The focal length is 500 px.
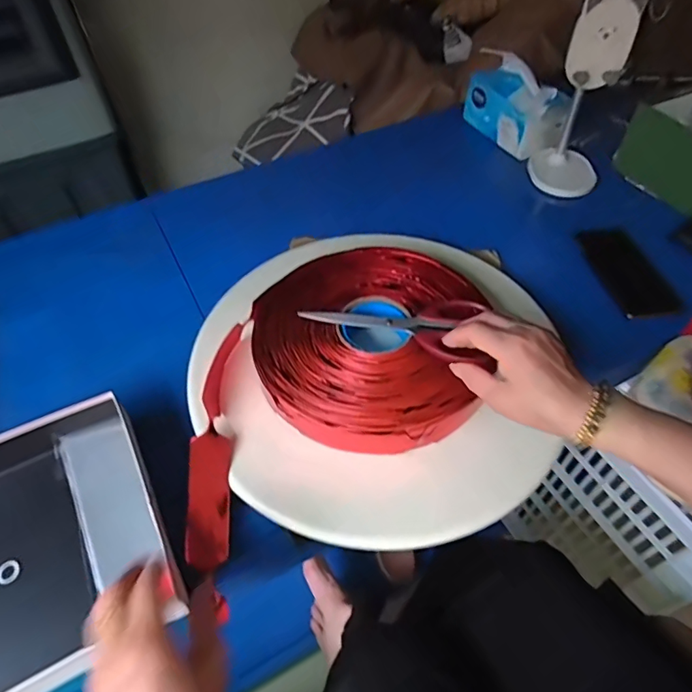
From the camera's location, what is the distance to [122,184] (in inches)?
50.58

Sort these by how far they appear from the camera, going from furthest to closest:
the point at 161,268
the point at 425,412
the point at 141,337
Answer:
1. the point at 161,268
2. the point at 141,337
3. the point at 425,412

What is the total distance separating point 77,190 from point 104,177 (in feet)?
0.244

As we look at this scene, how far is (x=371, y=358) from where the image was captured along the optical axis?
1.643ft

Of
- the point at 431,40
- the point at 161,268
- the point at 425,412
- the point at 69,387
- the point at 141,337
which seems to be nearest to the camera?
the point at 425,412

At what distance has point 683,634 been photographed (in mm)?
520

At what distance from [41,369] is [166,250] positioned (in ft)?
0.766

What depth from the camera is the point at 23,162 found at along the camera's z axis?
1135 millimetres

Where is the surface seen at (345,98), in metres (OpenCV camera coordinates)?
(-0.001, -0.612, 1.224)

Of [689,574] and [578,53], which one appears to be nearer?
[689,574]

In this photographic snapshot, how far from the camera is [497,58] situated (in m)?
0.850

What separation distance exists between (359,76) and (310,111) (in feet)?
0.595

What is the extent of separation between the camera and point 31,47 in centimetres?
98.0

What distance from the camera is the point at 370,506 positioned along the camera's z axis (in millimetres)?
499

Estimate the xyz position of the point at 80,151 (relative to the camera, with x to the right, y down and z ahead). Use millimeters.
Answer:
(-644, -471, 1203)

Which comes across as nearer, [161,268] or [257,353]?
[257,353]

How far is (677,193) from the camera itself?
29.13 inches

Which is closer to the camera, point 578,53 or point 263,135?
point 578,53

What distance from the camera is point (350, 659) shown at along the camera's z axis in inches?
21.39

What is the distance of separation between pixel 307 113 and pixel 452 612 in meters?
1.234

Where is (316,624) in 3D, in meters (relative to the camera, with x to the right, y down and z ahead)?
(-0.051, 0.474, 0.844)

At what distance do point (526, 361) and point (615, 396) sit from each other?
0.219 ft

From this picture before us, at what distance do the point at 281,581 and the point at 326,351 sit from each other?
530 millimetres
